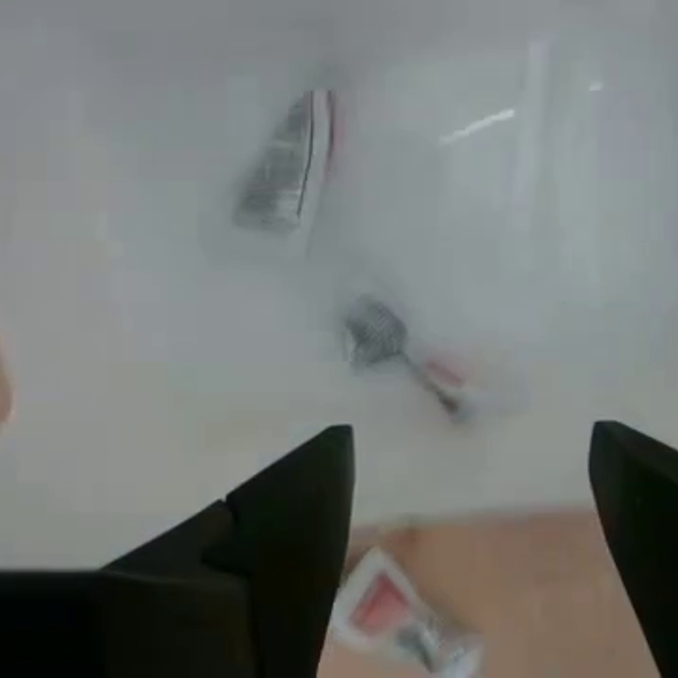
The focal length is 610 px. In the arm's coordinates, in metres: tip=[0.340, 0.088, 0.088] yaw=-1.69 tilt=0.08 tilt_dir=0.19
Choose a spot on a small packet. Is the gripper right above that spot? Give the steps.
Small packet: pixel (385, 622)
Spot straight below the gripper: (454, 325)
Error right in the picture ≈ -0.023 m
Error up in the picture ≈ -0.117 m
Picture right, in the arm's axes = (cos(yaw), sin(yaw)) = (cos(-1.69), sin(-1.69)) = (-0.119, -0.993)
Picture up, in the arm's axes = (-sin(yaw), cos(yaw)) = (0.993, -0.119)
Move = error right · picture right + error up · picture up = -0.023 · (-0.119, -0.993) + (-0.117) · (0.993, -0.119) = (-0.113, 0.037) m
Goal = tip + move = (0.340, 0.088) + (-0.113, 0.037) = (0.227, 0.125) m
Length of the move = √((-0.113)² + 0.037²) = 0.119 m
Lined up (within 0.02 m)? 0.119 ≥ 0.02, so no
